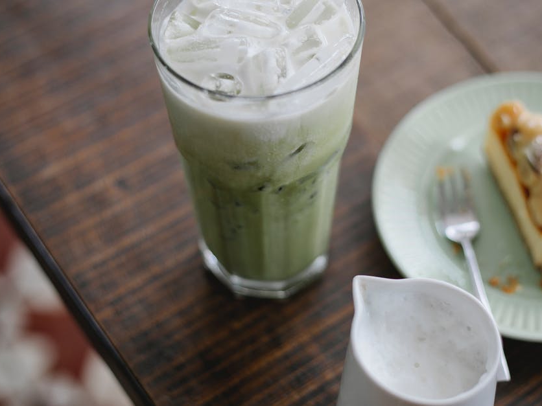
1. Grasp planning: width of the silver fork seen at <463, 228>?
0.023 metres.
